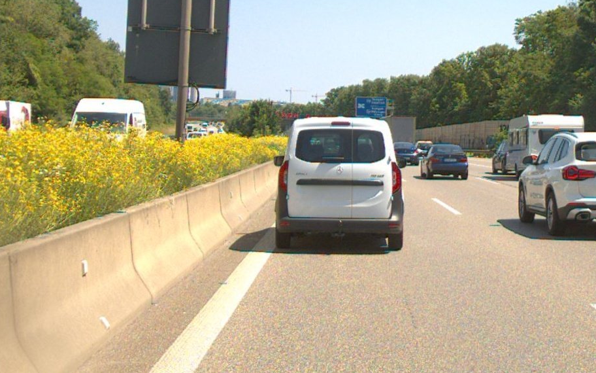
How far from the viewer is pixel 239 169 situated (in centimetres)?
2191

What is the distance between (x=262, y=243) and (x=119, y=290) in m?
6.88

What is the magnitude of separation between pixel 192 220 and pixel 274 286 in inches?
103

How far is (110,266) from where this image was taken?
877 centimetres

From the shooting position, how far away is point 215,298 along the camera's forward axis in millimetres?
10261

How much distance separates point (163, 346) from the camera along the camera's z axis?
26.1 feet

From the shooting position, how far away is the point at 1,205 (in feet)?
22.4

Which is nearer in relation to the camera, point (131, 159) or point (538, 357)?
point (538, 357)

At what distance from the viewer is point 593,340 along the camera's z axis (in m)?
8.08

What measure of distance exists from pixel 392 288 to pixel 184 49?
9.20m

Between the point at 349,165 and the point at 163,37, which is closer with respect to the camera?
the point at 349,165

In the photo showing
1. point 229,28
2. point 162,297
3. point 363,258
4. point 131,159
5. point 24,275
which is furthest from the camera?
point 229,28

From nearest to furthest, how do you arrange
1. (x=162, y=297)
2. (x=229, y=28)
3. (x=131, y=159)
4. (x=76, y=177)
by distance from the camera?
(x=76, y=177) → (x=162, y=297) → (x=131, y=159) → (x=229, y=28)

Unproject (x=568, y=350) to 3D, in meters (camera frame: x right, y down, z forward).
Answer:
(2.02, 1.17, 7.80)

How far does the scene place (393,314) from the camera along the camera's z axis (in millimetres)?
9514

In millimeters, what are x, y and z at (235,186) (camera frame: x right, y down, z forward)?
(-1113, -13, 19039)

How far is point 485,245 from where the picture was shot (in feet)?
50.2

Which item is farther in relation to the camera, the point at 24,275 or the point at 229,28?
the point at 229,28

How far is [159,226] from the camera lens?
11.1m

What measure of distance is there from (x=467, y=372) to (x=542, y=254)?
25.0 ft

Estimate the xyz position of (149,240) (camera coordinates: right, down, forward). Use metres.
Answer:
(-1.45, 0.50, 10.57)

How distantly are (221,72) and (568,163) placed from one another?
644 cm

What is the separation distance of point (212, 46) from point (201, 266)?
7.26 metres
